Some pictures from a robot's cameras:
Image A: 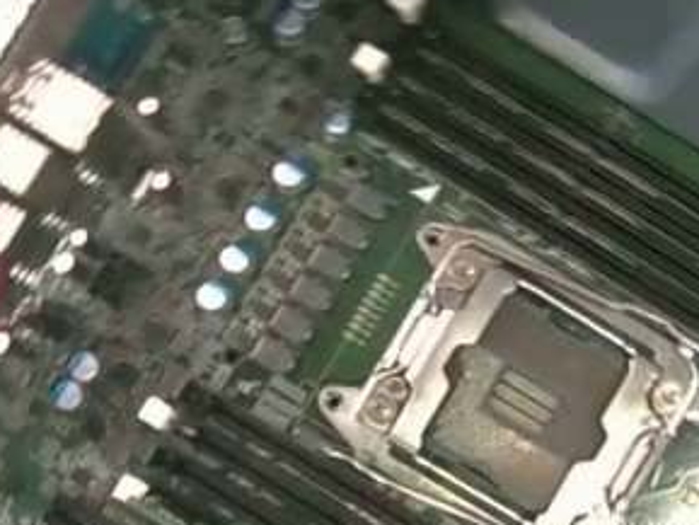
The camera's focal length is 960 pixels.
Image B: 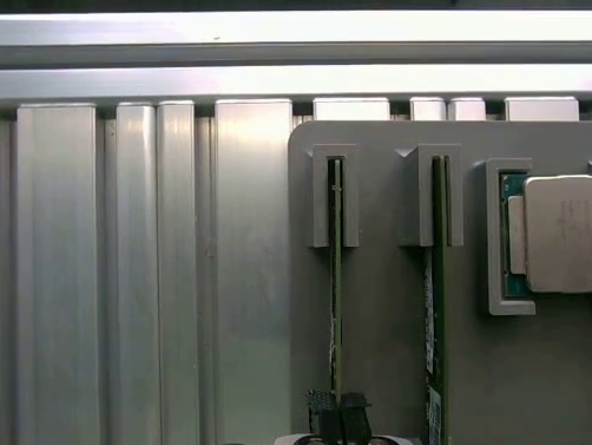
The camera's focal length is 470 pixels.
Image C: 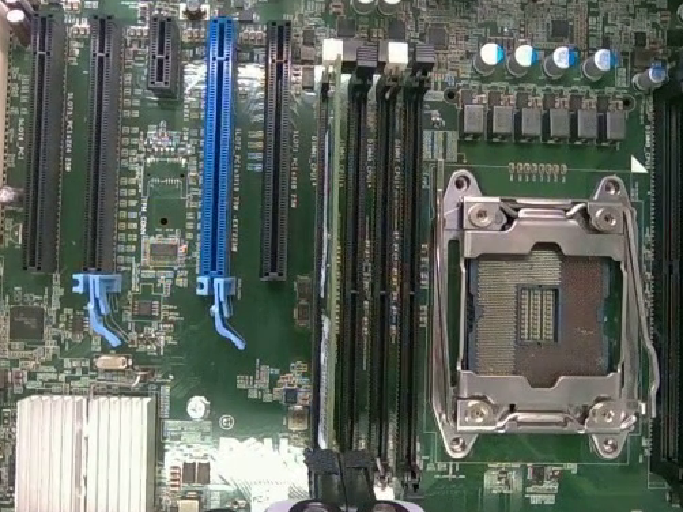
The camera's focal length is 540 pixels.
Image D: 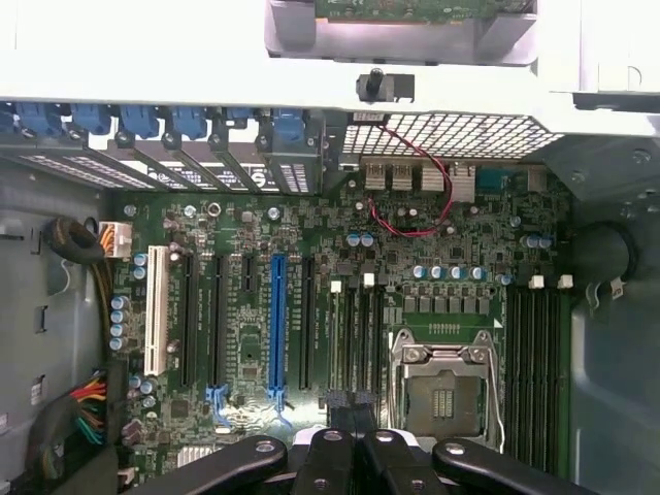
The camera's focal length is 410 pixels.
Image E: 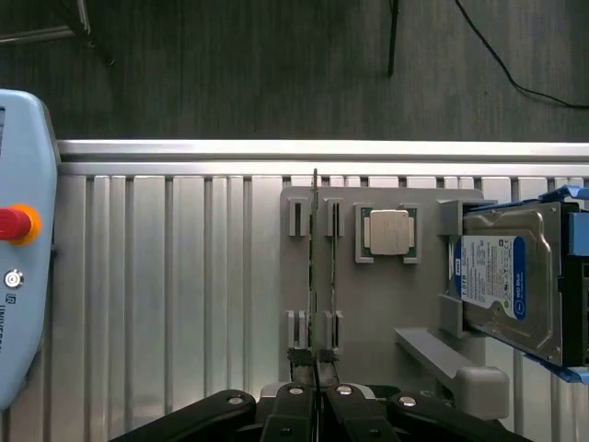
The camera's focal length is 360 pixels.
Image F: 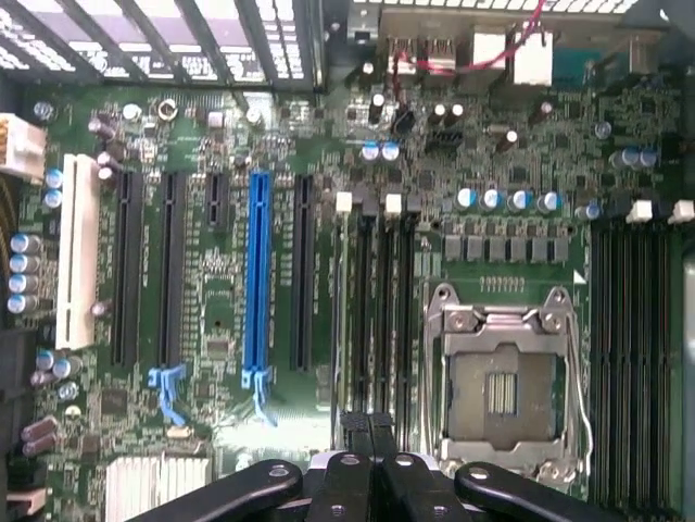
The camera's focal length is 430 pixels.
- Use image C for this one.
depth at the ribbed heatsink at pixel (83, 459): 17.3 cm.
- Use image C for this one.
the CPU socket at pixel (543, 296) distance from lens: 19.6 cm.
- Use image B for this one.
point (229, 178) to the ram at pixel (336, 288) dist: 6.4 cm.
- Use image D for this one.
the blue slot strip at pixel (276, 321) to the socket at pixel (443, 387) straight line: 12.4 cm.
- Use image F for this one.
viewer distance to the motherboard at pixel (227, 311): 20.2 cm.
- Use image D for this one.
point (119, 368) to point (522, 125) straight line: 27.8 cm.
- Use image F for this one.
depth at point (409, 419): 20.1 cm.
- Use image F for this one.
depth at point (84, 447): 19.7 cm.
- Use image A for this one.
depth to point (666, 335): 27.4 cm.
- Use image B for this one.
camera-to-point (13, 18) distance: 19.2 cm.
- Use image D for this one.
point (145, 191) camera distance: 28.1 cm.
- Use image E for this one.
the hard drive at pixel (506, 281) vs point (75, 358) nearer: The hard drive at pixel (506, 281).
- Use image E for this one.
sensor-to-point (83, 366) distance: 35.7 cm.
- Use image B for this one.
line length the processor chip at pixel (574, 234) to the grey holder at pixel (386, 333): 7.9 cm.
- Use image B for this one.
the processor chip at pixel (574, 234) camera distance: 16.5 cm.
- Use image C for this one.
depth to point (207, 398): 18.6 cm.
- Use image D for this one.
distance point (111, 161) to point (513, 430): 30.2 cm.
